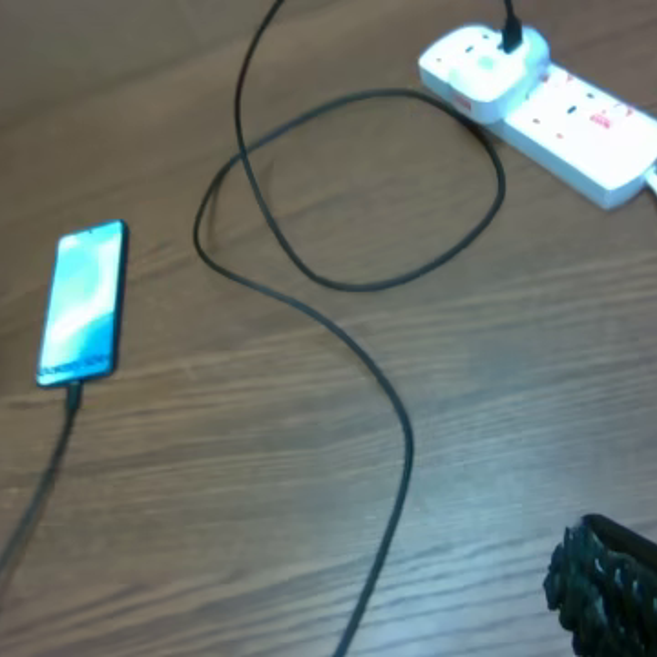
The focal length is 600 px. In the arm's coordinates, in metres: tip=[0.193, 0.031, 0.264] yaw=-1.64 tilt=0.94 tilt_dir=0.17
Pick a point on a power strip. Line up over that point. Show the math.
Power strip: pixel (594, 139)
Going straight down, the gripper lands at: (437, 606)
Gap right in the image ≈ 0.138 m
Gap up in the image ≈ 0.286 m
Image right, in the arm's axes = (cos(yaw), sin(yaw)) = (cos(-1.64), sin(-1.64)) = (-0.069, -0.998)
Image up, in the arm's axes = (-sin(yaw), cos(yaw)) = (0.998, -0.069)
Move = gap right * image right + gap up * image up = 0.138 * (-0.069, -0.998) + 0.286 * (0.998, -0.069) = (0.276, -0.157) m
Goal = tip + move = (0.193, 0.031) + (0.276, -0.157) = (0.469, -0.126) m
Distance to move = sqrt(0.276^2 + (-0.157)^2) = 0.318 m
Lined up to begin with (within 0.02 m)? 0.318 >= 0.02, so no
